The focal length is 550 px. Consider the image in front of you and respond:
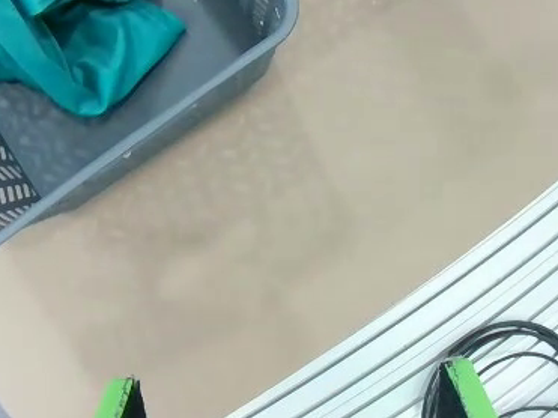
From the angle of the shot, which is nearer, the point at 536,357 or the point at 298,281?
the point at 298,281

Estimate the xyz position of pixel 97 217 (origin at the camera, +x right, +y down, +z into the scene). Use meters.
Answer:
(-0.134, 0.006, 0.386)

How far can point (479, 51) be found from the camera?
1.260 ft

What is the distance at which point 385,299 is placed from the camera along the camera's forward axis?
1.296 feet

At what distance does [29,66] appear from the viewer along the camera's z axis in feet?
0.97

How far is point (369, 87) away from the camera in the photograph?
38.4 cm

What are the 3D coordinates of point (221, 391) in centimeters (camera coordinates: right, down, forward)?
(-4.3, 13.9, 39.6)

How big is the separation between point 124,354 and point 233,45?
0.798 ft

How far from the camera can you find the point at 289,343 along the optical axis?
15.55 inches

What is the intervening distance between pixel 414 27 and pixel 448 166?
0.11 meters

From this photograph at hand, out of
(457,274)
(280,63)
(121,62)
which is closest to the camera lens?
(121,62)

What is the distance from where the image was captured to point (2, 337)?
39.0 cm

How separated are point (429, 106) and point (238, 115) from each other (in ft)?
0.46

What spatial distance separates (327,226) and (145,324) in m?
0.15

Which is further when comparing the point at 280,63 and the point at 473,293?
the point at 473,293

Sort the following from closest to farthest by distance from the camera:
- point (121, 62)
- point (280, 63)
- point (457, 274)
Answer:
point (121, 62)
point (280, 63)
point (457, 274)

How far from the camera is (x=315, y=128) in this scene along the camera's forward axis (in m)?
0.39

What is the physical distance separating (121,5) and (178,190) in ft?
0.45

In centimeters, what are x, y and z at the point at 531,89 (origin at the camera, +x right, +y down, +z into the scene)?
(19.7, -9.3, 38.7)

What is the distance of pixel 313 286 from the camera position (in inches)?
15.46

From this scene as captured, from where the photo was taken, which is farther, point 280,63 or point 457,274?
point 457,274

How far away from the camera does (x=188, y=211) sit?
1.270ft

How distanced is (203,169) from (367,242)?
0.425 feet
